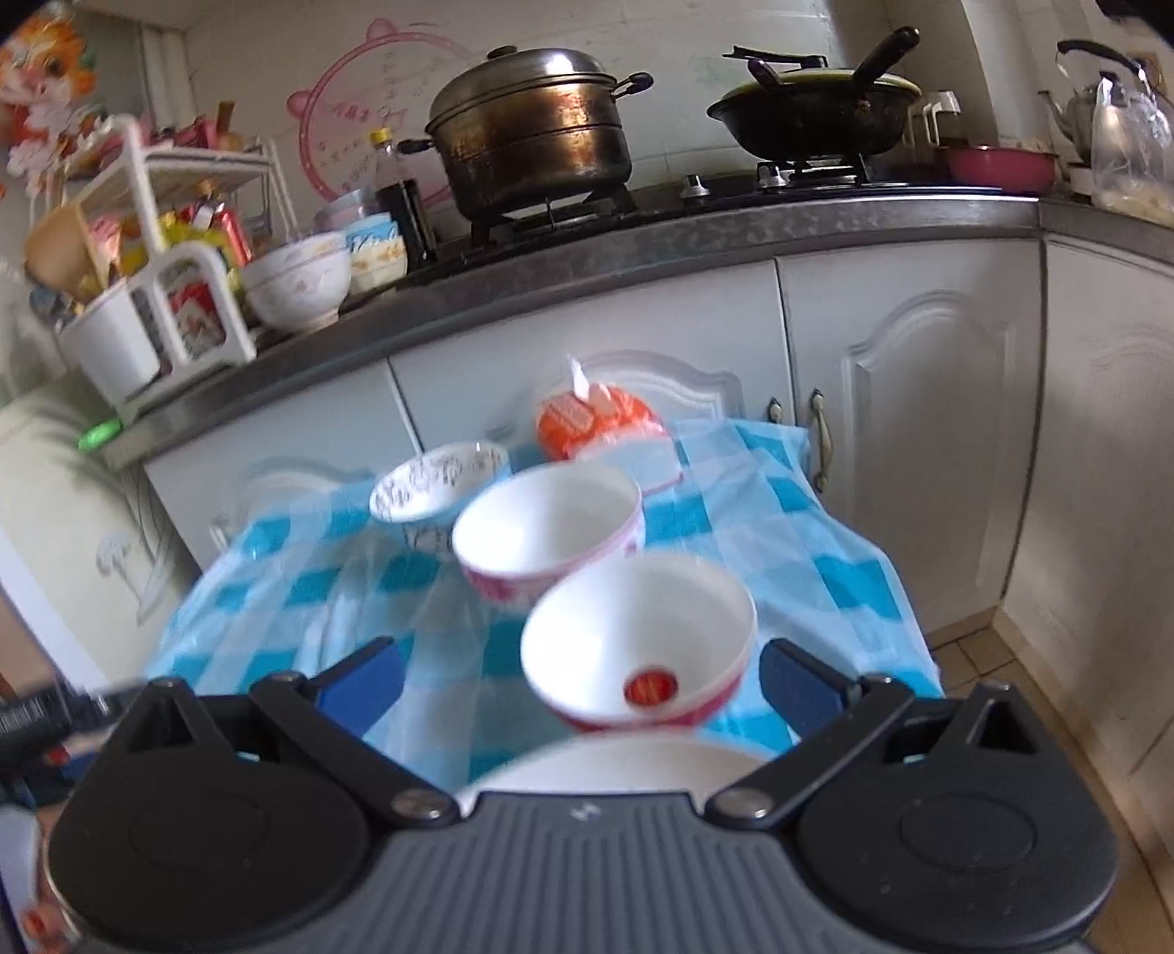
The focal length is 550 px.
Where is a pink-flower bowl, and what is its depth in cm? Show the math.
Pixel: (547, 531)
Endpoints: (463, 572), (632, 480)
Size in the image = sqrt((632 - 463)^2 + (572 - 480)^2) = 192 px
Physical size ≈ 12.1 cm
Distance = focal length * physical size / size in the image = 550 * 12.1 / 192 = 34.7 cm
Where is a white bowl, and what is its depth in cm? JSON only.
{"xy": [296, 282], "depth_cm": 44.9}
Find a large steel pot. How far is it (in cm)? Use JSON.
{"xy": [531, 136], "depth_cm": 52.3}
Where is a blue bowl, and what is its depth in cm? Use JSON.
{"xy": [436, 487], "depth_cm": 47.0}
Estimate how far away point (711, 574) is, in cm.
27.0
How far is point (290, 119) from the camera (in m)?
0.723
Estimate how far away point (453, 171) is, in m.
0.579
